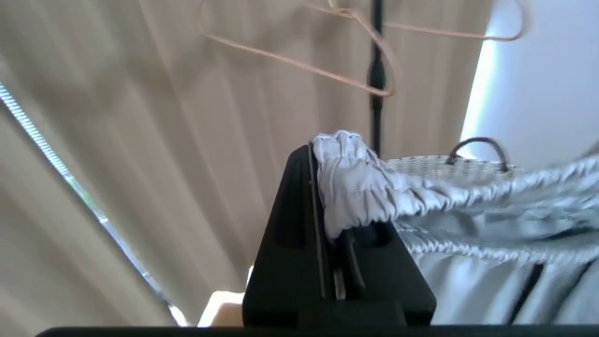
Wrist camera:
| farther from camera (the point at <234, 23> vs the point at <177, 312>) | the point at <177, 312> |
| sensor-to-point at <21, 43> distance | 0.485 m |
| the point at <43, 289> depth | 0.714 m |
